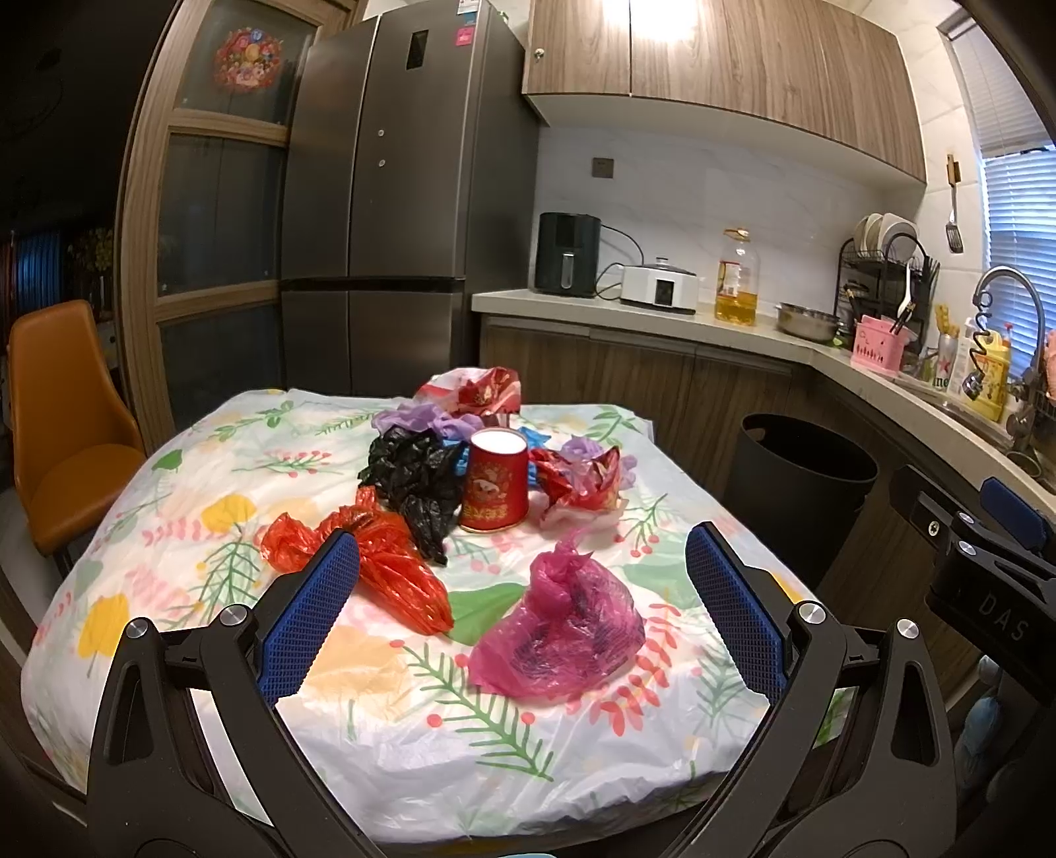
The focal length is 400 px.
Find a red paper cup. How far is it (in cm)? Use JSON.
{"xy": [495, 478], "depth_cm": 34.9}
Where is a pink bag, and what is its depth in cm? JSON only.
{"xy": [561, 633], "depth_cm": 23.7}
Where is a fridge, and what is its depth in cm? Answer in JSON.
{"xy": [390, 197], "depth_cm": 95.5}
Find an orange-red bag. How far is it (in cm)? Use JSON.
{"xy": [390, 567], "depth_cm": 26.5}
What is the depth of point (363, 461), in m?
0.46
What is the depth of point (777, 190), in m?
1.19
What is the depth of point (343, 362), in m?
1.18
